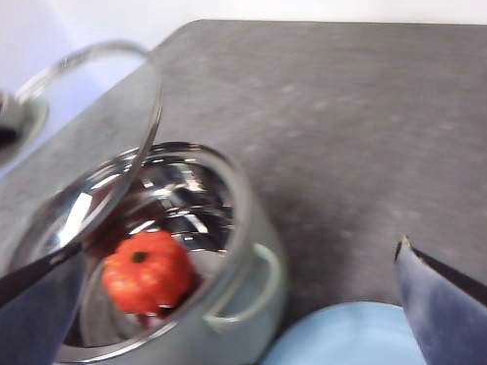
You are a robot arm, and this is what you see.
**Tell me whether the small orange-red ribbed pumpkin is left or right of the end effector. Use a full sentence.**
With the gripper as reference, the small orange-red ribbed pumpkin sits to the left.

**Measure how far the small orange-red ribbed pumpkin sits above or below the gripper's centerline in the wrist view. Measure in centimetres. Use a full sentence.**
The up/down offset of the small orange-red ribbed pumpkin from the tool axis, in the gripper's own frame, is 15.7 cm down.

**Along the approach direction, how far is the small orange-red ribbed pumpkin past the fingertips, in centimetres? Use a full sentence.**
To be level with the small orange-red ribbed pumpkin, the gripper must still advance 22.1 cm.

